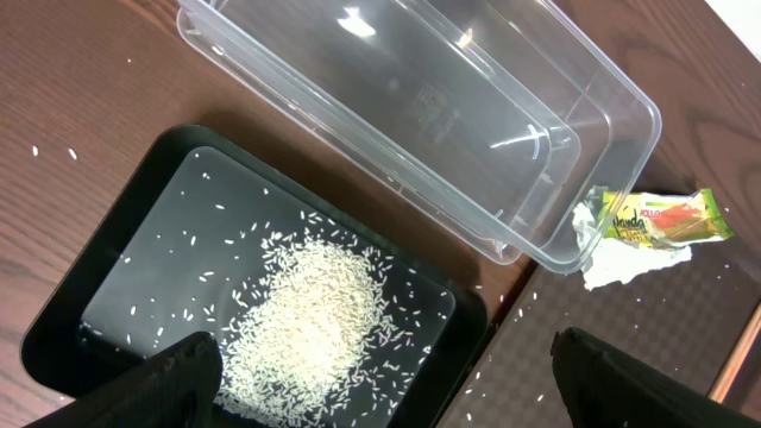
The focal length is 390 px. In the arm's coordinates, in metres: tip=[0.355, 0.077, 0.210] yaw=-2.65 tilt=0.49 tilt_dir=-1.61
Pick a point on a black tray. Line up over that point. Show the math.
Black tray: pixel (77, 352)
Going straight down, the gripper lands at: (310, 248)
Offset right in the image ≈ -0.159 m
Offset up in the image ≈ -0.069 m
Image right, in the arm's axes = (cos(yaw), sin(yaw)) = (cos(-2.65), sin(-2.65)) = (-0.882, -0.472)
Image up, in the arm's axes = (-sin(yaw), cos(yaw)) = (0.472, -0.882)
Move = offset right × image right + offset up × image up = -0.159 × (-0.882, -0.472) + (-0.069) × (0.472, -0.882) = (0.108, 0.136) m
New position = tip + move = (0.355, 0.077) + (0.108, 0.136) = (0.463, 0.213) m
Length of the move = √(0.108² + 0.136²) = 0.174 m
Lined up to begin with (within 0.02 m)? 0.174 ≥ 0.02, so no
